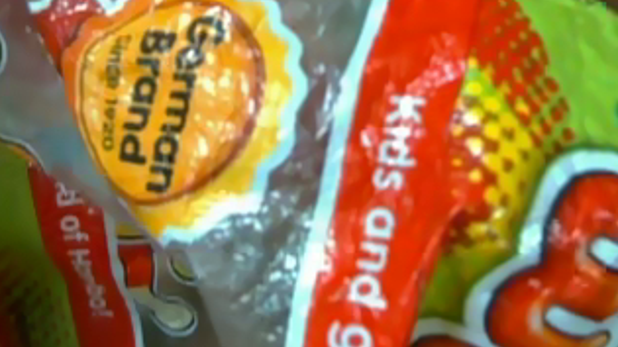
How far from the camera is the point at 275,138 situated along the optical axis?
6.6cm

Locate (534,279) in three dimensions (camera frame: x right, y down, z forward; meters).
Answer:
(0.022, 0.010, 0.063)

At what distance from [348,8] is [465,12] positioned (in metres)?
0.012

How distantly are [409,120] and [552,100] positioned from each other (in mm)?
15

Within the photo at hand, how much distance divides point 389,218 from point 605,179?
2.1 cm

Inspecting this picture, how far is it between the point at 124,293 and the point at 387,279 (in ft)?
0.199

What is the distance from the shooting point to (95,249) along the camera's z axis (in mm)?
108

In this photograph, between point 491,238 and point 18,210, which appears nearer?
point 491,238

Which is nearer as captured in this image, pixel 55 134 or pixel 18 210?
pixel 55 134

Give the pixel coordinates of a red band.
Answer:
(393, 151)

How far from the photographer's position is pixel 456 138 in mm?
62

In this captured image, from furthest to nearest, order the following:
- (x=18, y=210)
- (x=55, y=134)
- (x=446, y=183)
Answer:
(x=18, y=210) → (x=55, y=134) → (x=446, y=183)

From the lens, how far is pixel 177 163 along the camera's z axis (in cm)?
6.9

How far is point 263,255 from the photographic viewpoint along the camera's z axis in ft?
0.219

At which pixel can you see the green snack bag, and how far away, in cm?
(591, 244), 6.1 cm

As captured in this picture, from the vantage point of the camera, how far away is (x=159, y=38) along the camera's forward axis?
70 millimetres

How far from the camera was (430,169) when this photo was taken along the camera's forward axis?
62 mm

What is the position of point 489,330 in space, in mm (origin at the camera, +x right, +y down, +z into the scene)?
(19, 16, 67)

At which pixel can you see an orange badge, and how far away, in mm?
(163, 100), 69 mm

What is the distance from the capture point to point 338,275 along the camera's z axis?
0.064m
